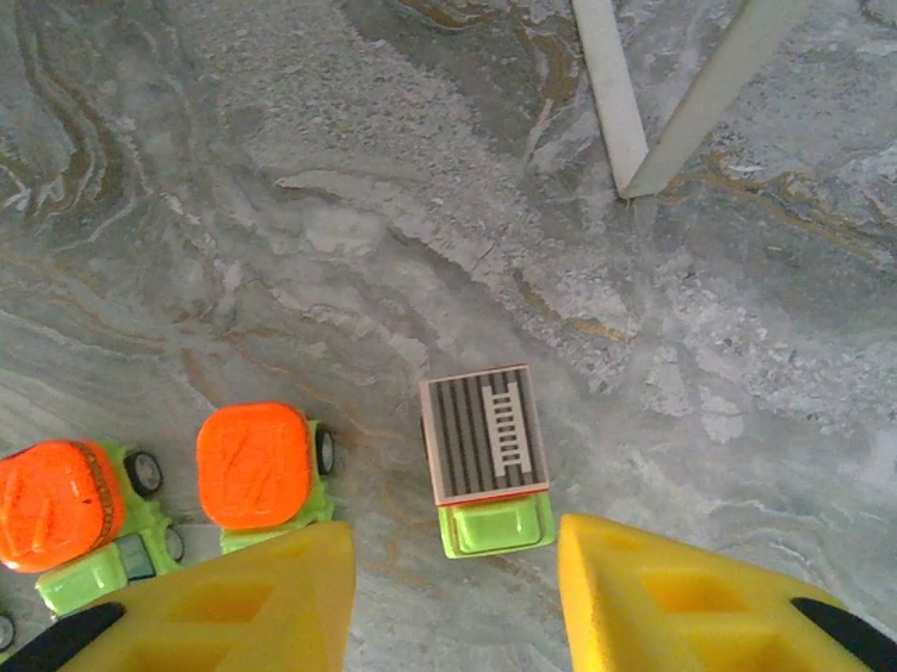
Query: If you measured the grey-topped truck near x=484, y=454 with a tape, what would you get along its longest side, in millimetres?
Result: roughly 44 millimetres
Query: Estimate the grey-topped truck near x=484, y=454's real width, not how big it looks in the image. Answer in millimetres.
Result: roughly 26 millimetres
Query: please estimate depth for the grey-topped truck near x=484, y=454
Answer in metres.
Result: roughly 0.123 metres
